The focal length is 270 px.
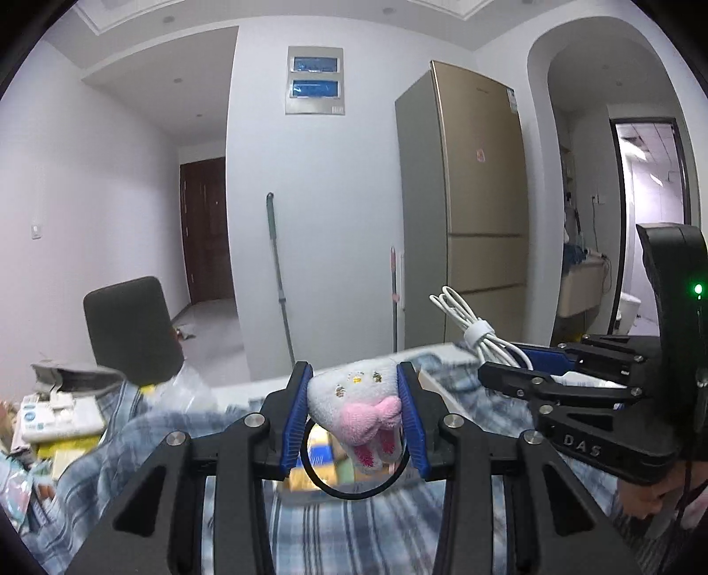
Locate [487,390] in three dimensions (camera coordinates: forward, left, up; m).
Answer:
(0.405, -0.229, -0.157)

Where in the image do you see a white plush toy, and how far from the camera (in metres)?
(361,409), 0.101 metres

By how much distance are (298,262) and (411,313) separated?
27.63 inches

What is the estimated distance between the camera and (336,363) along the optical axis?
5.228 ft

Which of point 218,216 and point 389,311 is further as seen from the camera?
point 218,216

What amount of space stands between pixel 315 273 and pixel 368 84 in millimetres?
1183

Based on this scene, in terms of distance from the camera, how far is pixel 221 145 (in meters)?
3.23

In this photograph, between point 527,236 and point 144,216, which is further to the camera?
point 144,216

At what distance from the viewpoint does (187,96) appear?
5.552 feet

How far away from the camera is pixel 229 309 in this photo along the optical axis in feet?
11.32

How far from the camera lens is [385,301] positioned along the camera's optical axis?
1.59m

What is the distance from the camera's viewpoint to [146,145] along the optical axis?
2030 millimetres

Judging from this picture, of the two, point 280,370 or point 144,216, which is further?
point 144,216

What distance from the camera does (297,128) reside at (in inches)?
48.19

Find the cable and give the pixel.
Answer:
(469, 327)

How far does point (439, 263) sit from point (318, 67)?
4.316 ft

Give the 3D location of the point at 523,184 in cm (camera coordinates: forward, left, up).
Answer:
(108.4, -85.4, 57.4)

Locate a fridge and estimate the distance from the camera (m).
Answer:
[474, 208], 1.046 m

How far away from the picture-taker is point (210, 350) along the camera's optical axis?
2.30m

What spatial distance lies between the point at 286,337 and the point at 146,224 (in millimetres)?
2312
